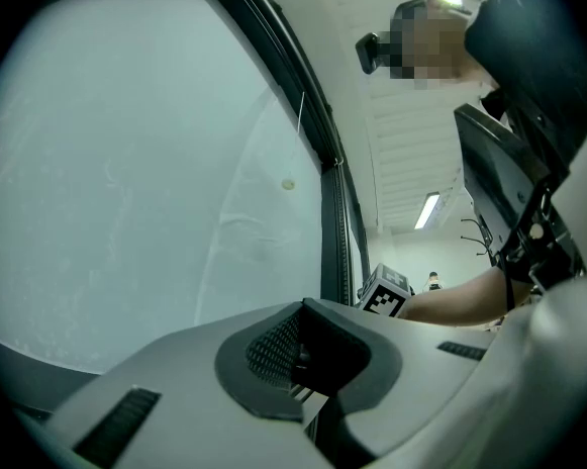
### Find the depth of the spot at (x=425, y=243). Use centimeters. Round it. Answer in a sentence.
From the viewpoint of this photo, the spot at (x=425, y=243) is 241 cm away.

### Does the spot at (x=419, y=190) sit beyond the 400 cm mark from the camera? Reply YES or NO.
NO

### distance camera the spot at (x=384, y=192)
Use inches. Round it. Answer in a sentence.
From where the picture was taken, the spot at (x=384, y=192) is about 76 in away.

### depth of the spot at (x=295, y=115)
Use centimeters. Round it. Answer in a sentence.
The distance from the camera to the spot at (x=295, y=115) is 51 cm.

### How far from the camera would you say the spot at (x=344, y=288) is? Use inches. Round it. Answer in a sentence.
From the lens, the spot at (x=344, y=288) is about 18 in away.

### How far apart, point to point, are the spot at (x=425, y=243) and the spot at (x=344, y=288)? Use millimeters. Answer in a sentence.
The straight-line distance between the spot at (x=425, y=243) and the spot at (x=344, y=288) is 3136 mm.

